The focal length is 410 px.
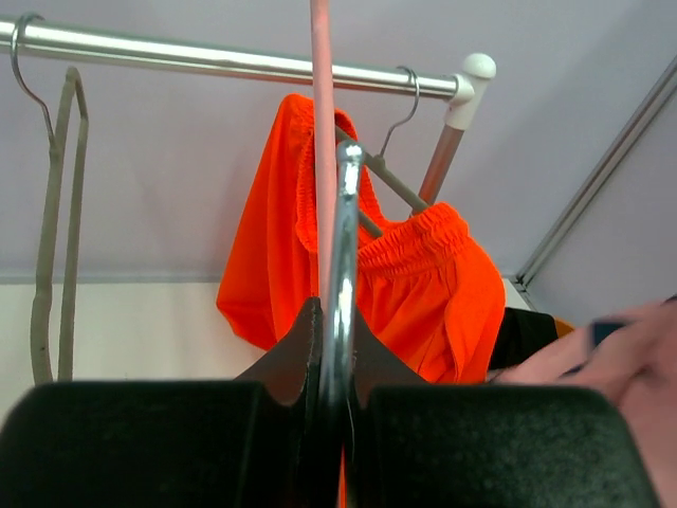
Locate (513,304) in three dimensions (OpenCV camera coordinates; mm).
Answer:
(405, 108, 959)

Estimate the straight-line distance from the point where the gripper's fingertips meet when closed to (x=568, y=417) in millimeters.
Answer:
119

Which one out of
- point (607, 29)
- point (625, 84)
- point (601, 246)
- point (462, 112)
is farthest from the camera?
point (601, 246)

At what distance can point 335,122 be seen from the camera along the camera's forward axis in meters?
0.431

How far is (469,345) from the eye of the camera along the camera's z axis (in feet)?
1.045

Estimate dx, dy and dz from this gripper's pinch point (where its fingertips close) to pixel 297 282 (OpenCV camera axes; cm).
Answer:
(-5.2, 1.1, 37.4)

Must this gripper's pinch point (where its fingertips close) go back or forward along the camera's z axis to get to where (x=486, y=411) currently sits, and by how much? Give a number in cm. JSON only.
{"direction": "back", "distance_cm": 11.6}

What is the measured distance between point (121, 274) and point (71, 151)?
0.241 meters

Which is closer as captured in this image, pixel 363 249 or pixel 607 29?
pixel 363 249

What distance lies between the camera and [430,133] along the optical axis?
2.319ft

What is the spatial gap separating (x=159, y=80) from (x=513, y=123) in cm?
58.7

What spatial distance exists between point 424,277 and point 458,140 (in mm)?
140

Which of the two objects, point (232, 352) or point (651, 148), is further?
point (651, 148)

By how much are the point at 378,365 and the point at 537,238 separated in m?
1.026

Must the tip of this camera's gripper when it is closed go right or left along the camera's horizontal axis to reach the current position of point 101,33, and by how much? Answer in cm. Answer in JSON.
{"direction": "left", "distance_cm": 14.2}

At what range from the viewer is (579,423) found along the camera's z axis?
0.032 m

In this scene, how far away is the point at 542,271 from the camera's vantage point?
103.3cm

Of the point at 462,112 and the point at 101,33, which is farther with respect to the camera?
the point at 462,112

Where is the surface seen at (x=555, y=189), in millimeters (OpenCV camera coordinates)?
(470, -148, 891)

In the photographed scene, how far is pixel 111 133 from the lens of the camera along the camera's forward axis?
568mm

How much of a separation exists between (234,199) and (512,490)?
70.0 cm

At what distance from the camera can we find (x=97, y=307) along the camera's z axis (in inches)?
26.35

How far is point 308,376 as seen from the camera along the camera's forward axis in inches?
3.17

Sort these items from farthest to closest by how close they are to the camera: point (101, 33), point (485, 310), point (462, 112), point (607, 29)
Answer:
1. point (607, 29)
2. point (462, 112)
3. point (485, 310)
4. point (101, 33)

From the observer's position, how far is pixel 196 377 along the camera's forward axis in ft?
2.051

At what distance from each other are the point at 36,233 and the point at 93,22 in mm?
343

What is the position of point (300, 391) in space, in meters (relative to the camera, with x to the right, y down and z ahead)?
(-0.007, 0.023, 0.070)
